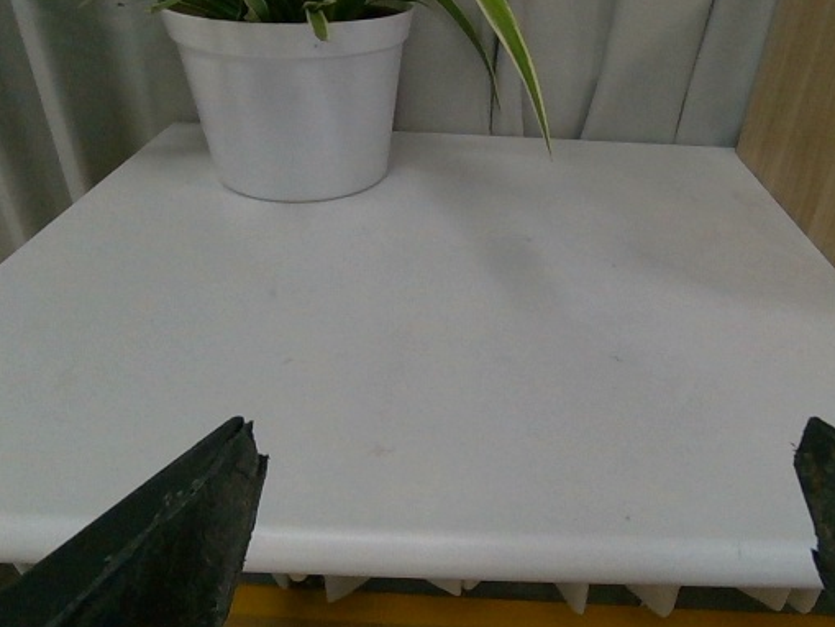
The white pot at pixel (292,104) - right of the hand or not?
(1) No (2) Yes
(1) No
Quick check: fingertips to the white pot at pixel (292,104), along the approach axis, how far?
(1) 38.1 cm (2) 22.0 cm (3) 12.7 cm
(1) 38.1 cm
